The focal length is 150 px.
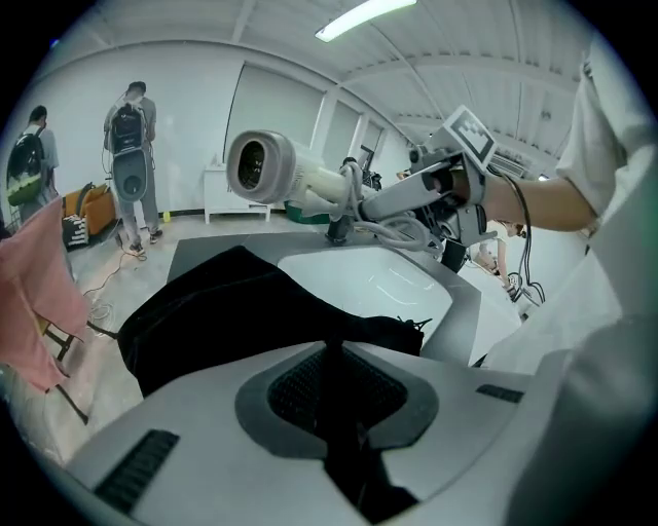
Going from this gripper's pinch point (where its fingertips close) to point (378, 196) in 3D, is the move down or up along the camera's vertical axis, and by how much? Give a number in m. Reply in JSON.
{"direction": "up", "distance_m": 0.117}

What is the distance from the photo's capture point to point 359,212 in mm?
144

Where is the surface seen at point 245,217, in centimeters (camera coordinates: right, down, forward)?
(-143.7, -80.8, 231.3)

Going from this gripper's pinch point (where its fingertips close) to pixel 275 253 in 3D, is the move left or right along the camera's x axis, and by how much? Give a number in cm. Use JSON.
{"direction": "left", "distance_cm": 12.9}

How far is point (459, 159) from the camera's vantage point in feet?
0.366

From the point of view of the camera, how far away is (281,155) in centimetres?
9.8

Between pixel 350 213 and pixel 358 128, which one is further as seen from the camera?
pixel 358 128

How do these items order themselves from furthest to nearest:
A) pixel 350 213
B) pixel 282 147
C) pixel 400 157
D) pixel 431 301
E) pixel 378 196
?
pixel 400 157
pixel 431 301
pixel 350 213
pixel 378 196
pixel 282 147

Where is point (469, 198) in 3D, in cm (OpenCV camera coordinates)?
(13.7, -6.8, 11.9)

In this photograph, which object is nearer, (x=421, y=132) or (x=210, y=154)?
(x=210, y=154)

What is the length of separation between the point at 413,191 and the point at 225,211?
8.169 ft

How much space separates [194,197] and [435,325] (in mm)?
3056

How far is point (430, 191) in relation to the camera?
4.82 inches

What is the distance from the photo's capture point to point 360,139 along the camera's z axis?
2.888 meters

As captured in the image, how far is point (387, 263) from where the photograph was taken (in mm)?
471

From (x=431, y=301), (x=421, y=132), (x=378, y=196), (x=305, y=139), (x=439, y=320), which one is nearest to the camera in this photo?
(x=378, y=196)

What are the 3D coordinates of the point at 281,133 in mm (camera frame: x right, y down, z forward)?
(-876, -2288, 2116)

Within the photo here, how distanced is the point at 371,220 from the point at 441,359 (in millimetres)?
238

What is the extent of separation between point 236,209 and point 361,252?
226.0 cm

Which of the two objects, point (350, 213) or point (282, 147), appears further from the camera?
point (350, 213)

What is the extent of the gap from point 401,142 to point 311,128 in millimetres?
2744

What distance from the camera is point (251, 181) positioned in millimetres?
118

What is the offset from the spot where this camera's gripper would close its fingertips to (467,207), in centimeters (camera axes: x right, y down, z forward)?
(13.7, -11.7, 2.1)

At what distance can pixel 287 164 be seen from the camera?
4.15 inches

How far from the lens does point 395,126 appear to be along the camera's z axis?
2977 millimetres

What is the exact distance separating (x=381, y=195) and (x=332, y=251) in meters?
0.275

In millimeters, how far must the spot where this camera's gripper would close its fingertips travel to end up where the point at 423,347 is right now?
185
